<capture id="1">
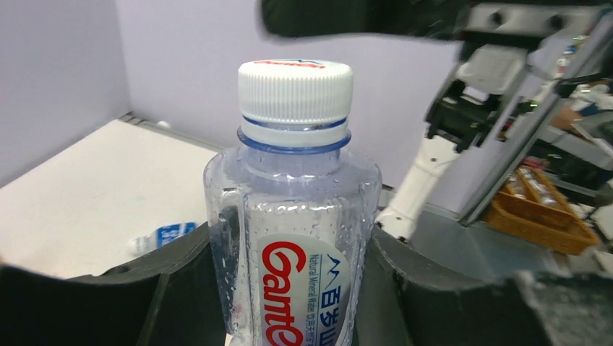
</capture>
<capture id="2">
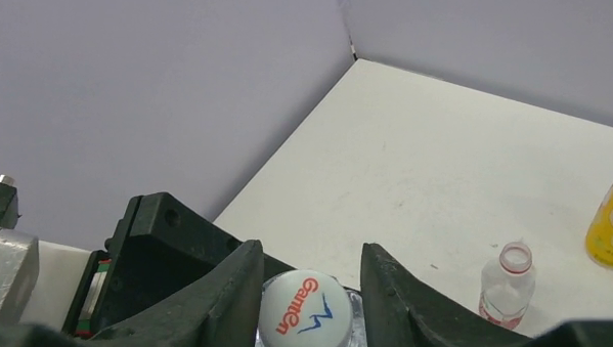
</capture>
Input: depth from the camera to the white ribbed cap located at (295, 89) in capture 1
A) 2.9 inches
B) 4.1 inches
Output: A
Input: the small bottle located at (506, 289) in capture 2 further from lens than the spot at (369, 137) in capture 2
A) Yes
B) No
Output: B
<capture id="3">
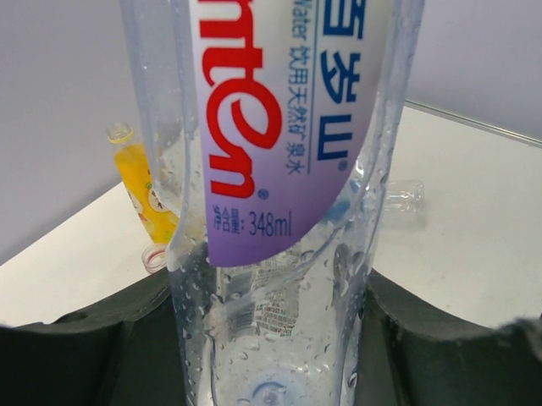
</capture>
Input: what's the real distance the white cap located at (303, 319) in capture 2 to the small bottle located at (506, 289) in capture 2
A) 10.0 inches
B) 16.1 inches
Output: B
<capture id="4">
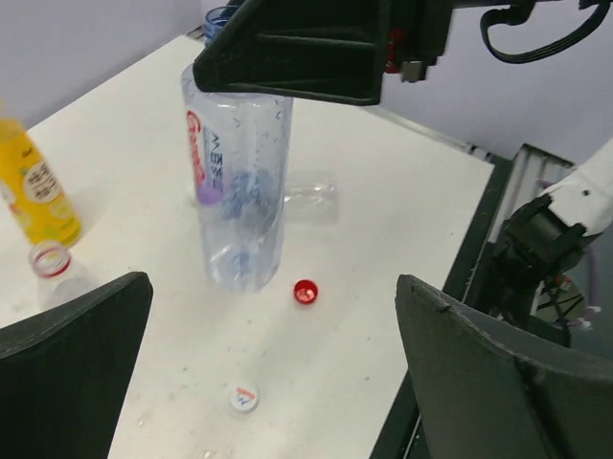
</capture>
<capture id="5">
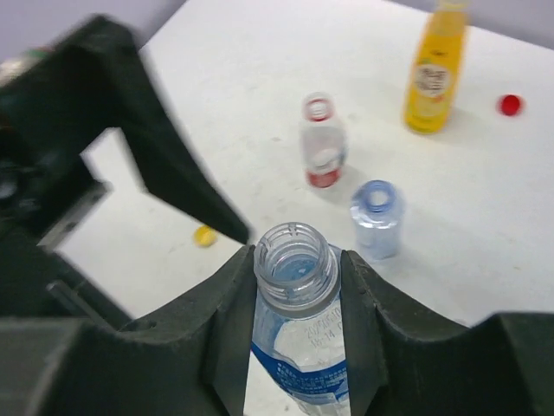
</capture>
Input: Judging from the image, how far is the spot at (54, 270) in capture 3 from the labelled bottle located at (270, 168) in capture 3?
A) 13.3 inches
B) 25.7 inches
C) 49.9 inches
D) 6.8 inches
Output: B
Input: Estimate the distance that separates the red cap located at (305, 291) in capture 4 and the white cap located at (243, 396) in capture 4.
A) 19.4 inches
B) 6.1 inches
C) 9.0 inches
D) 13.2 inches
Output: B
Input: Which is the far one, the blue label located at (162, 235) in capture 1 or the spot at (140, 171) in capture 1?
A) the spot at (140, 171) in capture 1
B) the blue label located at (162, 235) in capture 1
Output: A
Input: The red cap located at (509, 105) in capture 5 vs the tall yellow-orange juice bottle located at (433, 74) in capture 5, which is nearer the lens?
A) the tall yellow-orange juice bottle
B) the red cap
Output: A
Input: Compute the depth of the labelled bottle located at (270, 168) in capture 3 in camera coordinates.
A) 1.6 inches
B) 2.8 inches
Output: B
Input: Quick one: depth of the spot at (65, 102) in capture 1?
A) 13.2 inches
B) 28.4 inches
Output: B
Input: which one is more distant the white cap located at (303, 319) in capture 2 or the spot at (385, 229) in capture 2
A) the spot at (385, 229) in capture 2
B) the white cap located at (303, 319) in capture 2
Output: A
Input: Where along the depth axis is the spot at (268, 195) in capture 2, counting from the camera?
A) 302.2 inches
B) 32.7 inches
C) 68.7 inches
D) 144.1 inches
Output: B
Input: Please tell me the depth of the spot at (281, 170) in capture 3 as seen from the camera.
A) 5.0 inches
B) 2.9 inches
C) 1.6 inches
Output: B
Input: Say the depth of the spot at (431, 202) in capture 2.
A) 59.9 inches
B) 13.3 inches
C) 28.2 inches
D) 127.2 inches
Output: C
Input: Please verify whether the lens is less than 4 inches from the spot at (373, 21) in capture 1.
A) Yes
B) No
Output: B
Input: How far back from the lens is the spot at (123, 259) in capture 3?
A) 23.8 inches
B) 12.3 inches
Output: A
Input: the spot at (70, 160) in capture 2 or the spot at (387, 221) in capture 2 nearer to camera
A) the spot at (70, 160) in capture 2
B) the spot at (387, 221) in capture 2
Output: A
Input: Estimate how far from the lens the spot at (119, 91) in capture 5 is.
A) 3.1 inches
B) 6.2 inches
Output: B
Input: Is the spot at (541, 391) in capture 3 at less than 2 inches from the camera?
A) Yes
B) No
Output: A
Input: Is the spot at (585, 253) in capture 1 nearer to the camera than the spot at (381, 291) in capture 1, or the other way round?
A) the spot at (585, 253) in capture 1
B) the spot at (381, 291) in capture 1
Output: B
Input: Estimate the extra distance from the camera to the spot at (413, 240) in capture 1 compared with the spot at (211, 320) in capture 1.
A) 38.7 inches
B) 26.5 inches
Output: B
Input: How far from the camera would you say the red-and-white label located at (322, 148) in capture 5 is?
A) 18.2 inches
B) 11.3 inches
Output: A
